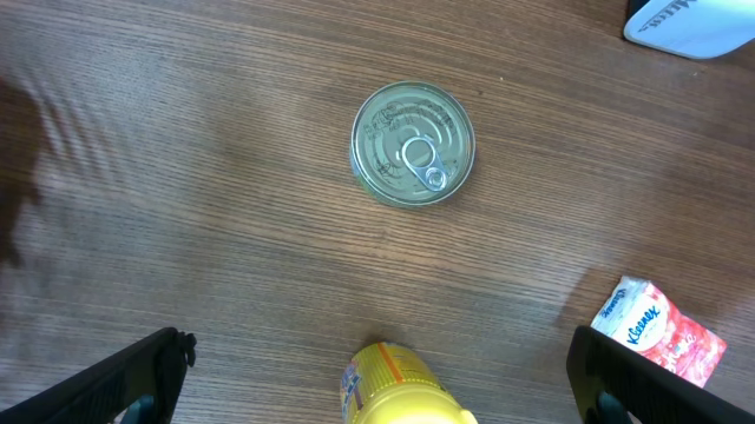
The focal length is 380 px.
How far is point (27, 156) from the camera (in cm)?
22.8
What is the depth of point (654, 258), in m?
0.284
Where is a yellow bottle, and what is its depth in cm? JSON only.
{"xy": [401, 395], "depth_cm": 16.9}
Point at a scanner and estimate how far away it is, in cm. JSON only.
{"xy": [696, 25], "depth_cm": 26.3}
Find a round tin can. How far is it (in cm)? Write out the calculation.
Location: (413, 145)
Endpoints: (412, 81), (412, 206)
Size in the image = 206 - 81 = 125 px
Actual size ≈ 7.6 cm
Distance from the camera = focal length × actual size / size in the image = 380 × 7.6 / 125 = 23.1 cm
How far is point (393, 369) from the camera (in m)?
0.196
